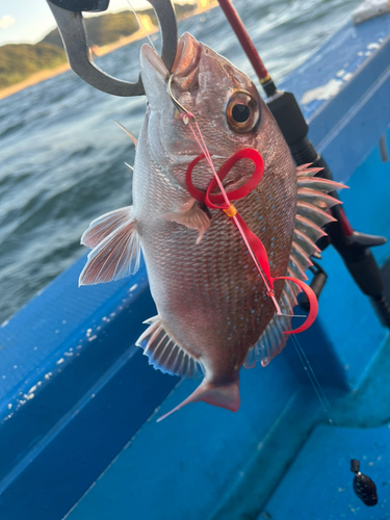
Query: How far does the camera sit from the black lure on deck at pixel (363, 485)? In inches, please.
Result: Maybe 22.1 inches.
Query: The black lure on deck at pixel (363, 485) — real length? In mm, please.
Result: About 45 millimeters.
